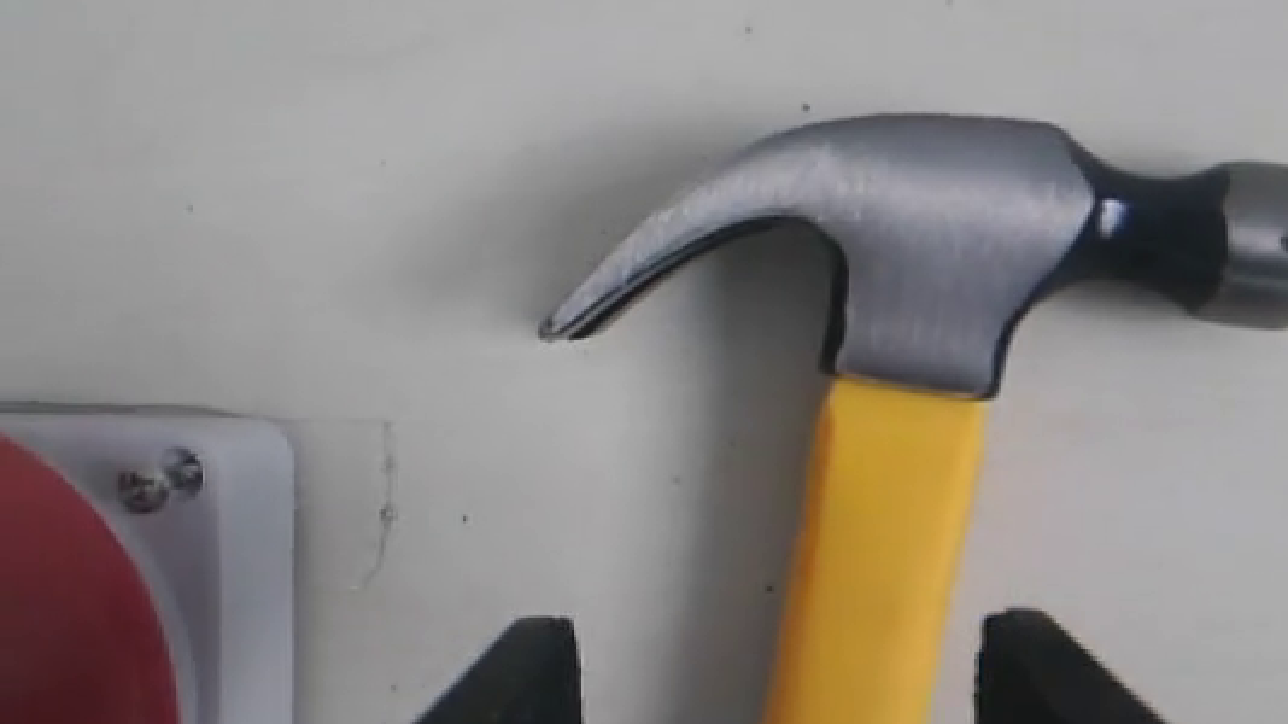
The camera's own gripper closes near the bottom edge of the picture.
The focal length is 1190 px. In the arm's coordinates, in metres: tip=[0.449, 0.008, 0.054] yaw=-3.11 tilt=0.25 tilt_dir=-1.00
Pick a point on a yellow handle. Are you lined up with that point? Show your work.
Yellow handle: at (881, 565)
Spot straight below the gripper: (821, 545)
Gap right in the image ≈ 0.009 m
Gap up in the image ≈ -0.002 m
Image right, in the arm's axes = (cos(yaw), sin(yaw)) = (cos(-3.11), sin(-3.11)) = (-1.000, -0.032)
Image up, in the arm's axes = (-sin(yaw), cos(yaw)) = (0.032, -1.000)
Move = gap right × image right + gap up × image up = 0.009 × (-1.000, -0.032) + (-0.002) × (0.032, -1.000) = (-0.009, 0.002) m
New position = tip + move = (0.449, 0.008) + (-0.009, 0.002) = (0.440, 0.010) m
Distance to move = √((-0.009)² + 0.002²) = 0.009 m
Lined up (within 0.02 m)? 0.009 < 0.02, so yes
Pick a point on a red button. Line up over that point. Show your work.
Red button: at (73, 662)
Spot straight below the gripper: (821, 545)
Gap right in the image ≈ -0.102 m
Gap up in the image ≈ -0.015 m
Image right, in the arm's axes = (cos(yaw), sin(yaw)) = (cos(-3.11), sin(-3.11)) = (-1.000, -0.032)
Image up, in the arm's axes = (-sin(yaw), cos(yaw)) = (0.032, -1.000)
Move = gap right × image right + gap up × image up = -0.102 × (-1.000, -0.032) + (-0.015) × (0.032, -1.000) = (0.102, 0.018) m
New position = tip + move = (0.449, 0.008) + (0.102, 0.018) = (0.551, 0.026) m
Distance to move = √(0.102² + 0.018²) = 0.104 m
Lined up before the move (within 0.02 m)? 0.104 ≥ 0.02, so no
